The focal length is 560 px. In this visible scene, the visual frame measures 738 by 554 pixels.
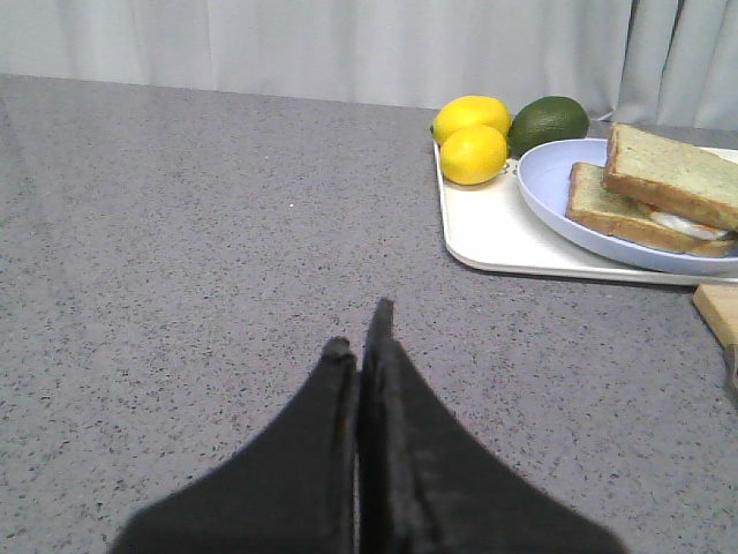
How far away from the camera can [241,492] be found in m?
0.064

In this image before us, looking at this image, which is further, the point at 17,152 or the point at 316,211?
the point at 17,152

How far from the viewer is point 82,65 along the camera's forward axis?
738mm

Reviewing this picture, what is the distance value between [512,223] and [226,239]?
25.4 cm

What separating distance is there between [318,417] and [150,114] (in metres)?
0.664

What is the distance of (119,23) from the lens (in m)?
0.704

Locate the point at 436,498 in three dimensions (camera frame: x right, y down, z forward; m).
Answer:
(0.008, 0.028, 0.065)

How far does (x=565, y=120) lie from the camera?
0.589 meters

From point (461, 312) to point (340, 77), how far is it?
43.2cm

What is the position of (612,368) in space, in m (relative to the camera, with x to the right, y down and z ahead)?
(0.159, 0.077, 0.374)

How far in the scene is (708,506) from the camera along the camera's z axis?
29.6 centimetres

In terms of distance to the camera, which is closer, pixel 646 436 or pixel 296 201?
pixel 646 436

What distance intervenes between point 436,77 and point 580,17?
182mm

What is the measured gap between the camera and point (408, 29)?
2.292 feet

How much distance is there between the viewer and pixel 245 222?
495 mm

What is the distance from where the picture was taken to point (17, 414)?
12.55 inches

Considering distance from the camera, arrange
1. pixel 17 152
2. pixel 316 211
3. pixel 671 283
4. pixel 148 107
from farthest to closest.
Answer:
pixel 148 107, pixel 17 152, pixel 316 211, pixel 671 283

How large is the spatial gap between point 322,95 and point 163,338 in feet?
1.516

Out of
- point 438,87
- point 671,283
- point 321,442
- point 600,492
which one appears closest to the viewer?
point 321,442

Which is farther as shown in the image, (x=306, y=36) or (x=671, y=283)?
(x=306, y=36)

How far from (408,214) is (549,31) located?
1.121ft

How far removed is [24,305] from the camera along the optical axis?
392 millimetres

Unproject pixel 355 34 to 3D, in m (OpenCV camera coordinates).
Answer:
(-0.018, -0.269, 0.703)
